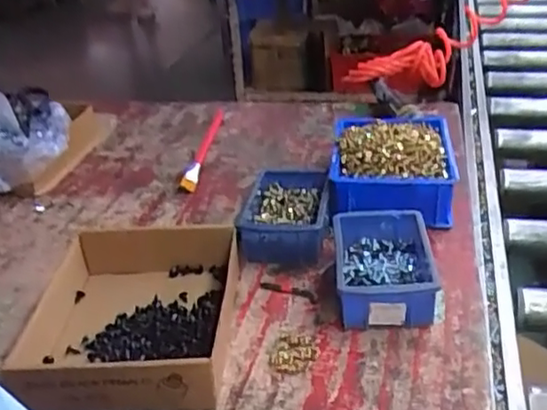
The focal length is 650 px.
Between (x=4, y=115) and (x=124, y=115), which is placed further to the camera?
(x=124, y=115)

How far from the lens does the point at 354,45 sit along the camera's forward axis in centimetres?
255.4

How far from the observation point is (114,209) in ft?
2.888

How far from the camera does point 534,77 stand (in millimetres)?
1371

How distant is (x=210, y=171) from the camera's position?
0.958 m

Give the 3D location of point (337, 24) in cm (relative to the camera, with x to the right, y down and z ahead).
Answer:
(25.4, -71.2, 256.6)

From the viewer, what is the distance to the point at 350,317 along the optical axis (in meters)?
0.615

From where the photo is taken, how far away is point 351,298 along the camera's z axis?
1.971ft

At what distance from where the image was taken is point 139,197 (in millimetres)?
896

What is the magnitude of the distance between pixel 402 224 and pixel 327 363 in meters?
0.199

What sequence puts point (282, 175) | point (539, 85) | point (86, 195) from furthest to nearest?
point (539, 85), point (86, 195), point (282, 175)

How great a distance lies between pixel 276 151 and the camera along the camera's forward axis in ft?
3.436

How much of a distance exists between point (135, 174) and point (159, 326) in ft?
1.264

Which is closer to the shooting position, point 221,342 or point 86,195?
point 221,342

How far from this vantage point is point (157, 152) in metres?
1.016

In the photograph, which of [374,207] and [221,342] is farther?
[374,207]

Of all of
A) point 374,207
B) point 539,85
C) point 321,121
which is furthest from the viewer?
point 539,85

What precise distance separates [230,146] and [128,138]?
18.5 centimetres

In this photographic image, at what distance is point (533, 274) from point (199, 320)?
466 millimetres

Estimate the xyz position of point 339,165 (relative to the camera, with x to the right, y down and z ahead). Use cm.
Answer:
(8.1, -4.9, 79.6)

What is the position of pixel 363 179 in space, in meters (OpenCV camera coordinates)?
(0.106, -0.030, 0.760)

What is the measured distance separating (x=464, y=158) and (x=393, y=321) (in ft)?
1.309

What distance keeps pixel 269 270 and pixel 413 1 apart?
2295 millimetres
